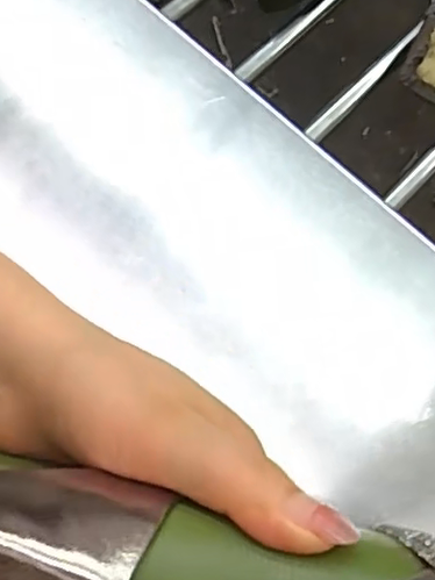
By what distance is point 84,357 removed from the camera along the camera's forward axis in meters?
0.229

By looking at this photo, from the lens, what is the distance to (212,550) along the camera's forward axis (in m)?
0.200

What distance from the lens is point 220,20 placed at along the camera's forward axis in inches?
25.74

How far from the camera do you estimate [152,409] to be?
0.217 metres

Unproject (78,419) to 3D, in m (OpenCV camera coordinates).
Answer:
(-0.042, 0.038, 0.220)

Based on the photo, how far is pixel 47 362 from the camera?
0.228m

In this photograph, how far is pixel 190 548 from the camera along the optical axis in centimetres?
20.1

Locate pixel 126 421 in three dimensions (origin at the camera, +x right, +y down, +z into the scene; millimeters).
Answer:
(-27, 39, 217)

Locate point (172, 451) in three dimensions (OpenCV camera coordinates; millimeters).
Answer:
(-13, 46, 209)

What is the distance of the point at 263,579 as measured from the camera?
19.6 cm

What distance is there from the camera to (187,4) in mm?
466

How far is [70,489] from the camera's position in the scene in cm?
20.4
